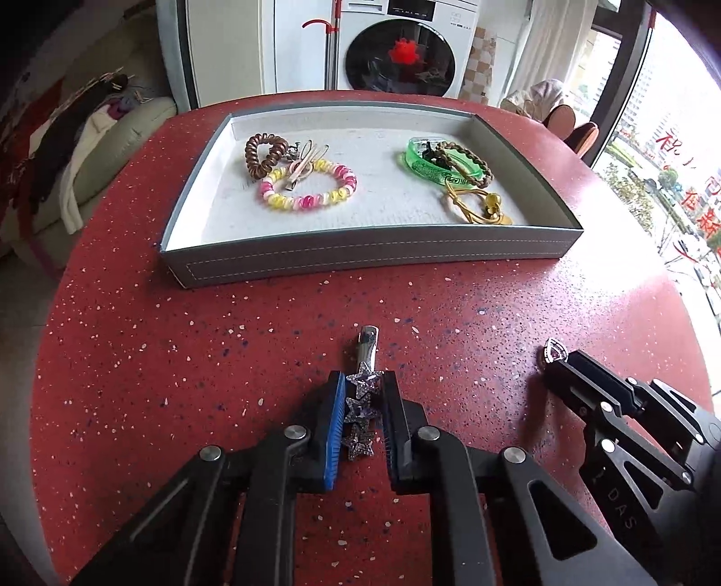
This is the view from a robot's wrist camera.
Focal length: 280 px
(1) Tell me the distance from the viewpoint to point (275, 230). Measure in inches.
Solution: 6.8 in
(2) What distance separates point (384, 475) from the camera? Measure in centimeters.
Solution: 11.0 cm
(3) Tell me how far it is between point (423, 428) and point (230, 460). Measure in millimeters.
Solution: 60 mm
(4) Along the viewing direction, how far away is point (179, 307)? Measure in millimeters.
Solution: 144 mm
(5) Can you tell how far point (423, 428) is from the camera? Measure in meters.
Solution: 0.079 m
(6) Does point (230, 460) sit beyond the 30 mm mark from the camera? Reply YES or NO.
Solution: YES
